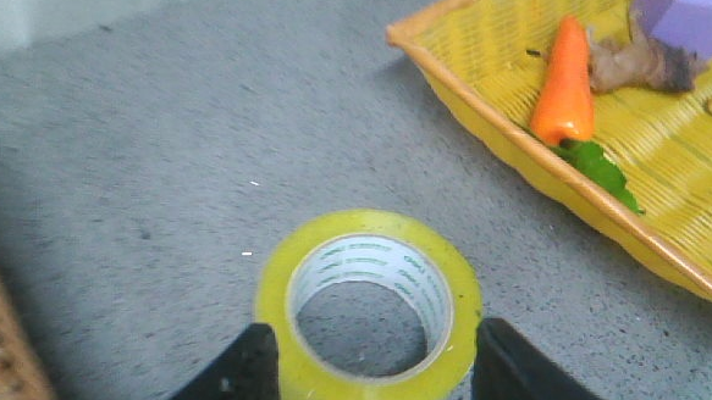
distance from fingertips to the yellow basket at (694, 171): 398mm
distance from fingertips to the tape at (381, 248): 205mm
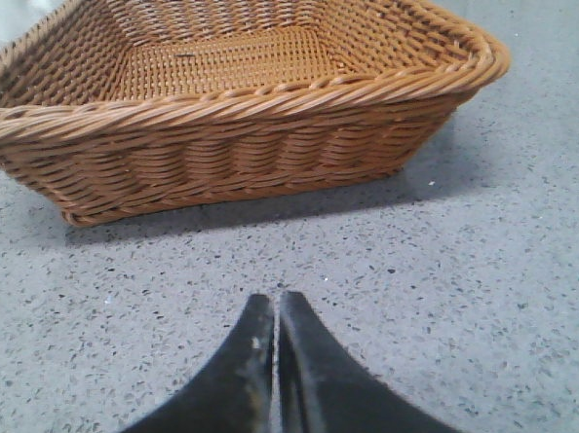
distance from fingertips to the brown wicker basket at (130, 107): 109mm
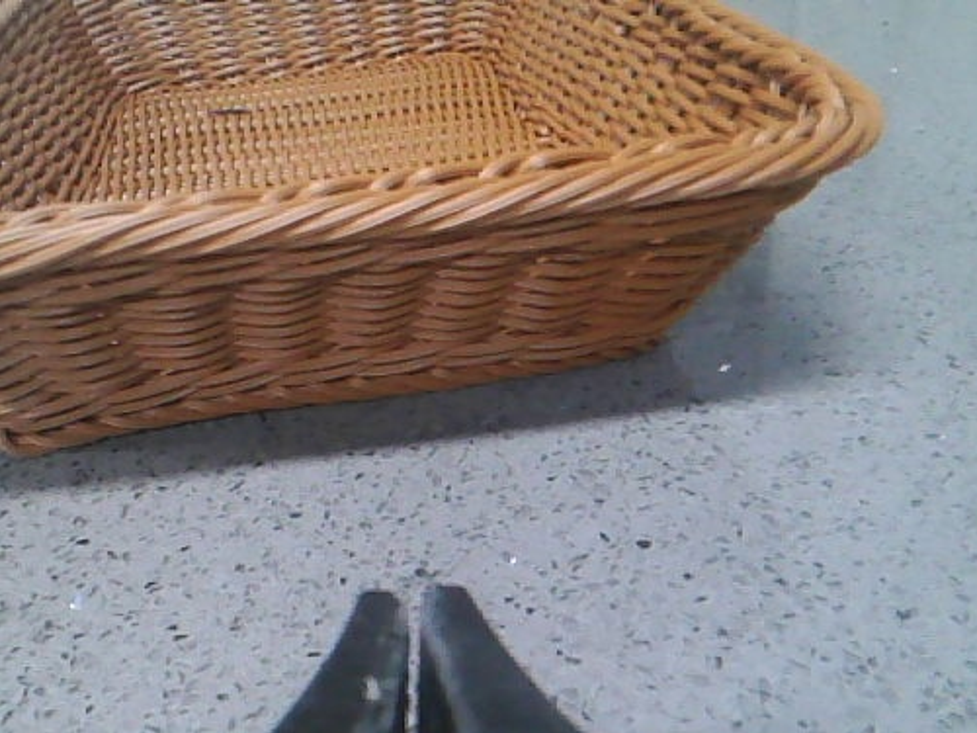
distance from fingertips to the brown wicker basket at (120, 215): 109mm
